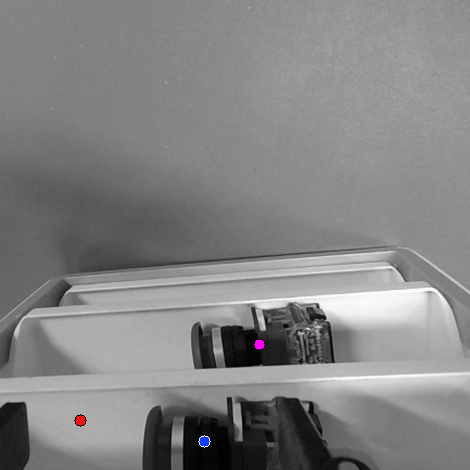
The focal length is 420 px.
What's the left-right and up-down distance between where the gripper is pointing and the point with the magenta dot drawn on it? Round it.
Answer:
Adjust 2 in to the right and 0 in up.
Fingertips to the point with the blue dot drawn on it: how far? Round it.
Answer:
Approximately 1 in.
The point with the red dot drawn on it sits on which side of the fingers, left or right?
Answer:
For the point with the red dot drawn on it, it's left.
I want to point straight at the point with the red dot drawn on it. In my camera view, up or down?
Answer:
It's down.
